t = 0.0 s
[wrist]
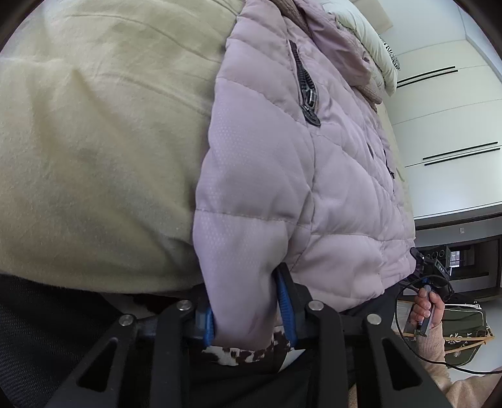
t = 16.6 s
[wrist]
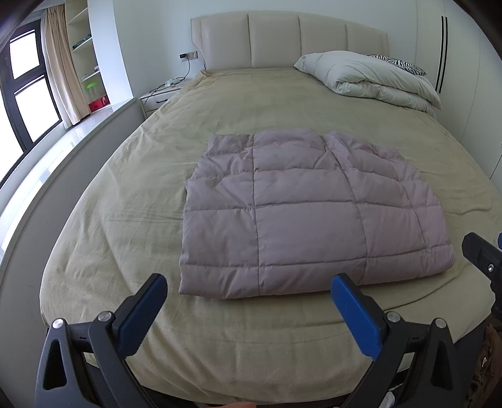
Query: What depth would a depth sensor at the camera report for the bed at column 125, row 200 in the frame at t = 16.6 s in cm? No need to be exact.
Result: The z-distance from the camera to the bed at column 125, row 200 in the frame at t = 16.6 s is 39 centimeters.
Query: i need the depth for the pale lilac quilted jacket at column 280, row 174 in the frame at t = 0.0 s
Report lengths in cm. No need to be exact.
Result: In camera coordinates, the pale lilac quilted jacket at column 280, row 174 in the frame at t = 0.0 s has a depth of 10 centimeters.
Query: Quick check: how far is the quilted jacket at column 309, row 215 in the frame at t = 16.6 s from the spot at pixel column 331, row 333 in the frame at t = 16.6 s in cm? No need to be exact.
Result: The 3D distance between the quilted jacket at column 309, row 215 in the frame at t = 16.6 s and the spot at pixel column 331, row 333 in the frame at t = 16.6 s comes to 16 centimeters.
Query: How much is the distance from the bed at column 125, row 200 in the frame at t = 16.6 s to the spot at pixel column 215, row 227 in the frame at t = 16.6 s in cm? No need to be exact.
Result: The straight-line distance between the bed at column 125, row 200 in the frame at t = 16.6 s and the spot at pixel column 215, row 227 in the frame at t = 16.6 s is 27 centimeters.
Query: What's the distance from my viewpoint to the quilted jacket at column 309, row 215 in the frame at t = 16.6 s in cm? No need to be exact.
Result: Relative to the camera, the quilted jacket at column 309, row 215 in the frame at t = 16.6 s sits at a depth of 25 centimeters.
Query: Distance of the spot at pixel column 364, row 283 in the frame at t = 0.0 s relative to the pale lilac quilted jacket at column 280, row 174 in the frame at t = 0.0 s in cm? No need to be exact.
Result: The distance of the pale lilac quilted jacket at column 280, row 174 in the frame at t = 0.0 s from the spot at pixel column 364, row 283 in the frame at t = 0.0 s is about 17 centimeters.
